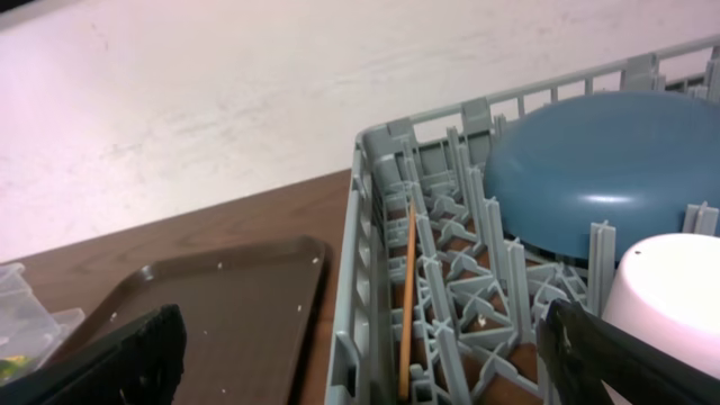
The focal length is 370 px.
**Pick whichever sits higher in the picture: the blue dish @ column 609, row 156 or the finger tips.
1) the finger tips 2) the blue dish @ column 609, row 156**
2

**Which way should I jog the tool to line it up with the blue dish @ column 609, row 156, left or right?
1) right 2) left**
1

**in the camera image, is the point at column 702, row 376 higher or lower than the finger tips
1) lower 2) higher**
1

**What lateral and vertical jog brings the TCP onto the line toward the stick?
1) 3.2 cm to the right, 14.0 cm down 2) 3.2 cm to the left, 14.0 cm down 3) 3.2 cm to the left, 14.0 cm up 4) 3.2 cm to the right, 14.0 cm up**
1

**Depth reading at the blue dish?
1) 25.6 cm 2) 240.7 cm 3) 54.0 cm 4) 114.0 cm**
1

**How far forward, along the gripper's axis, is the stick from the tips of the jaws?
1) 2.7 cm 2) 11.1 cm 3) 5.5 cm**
2

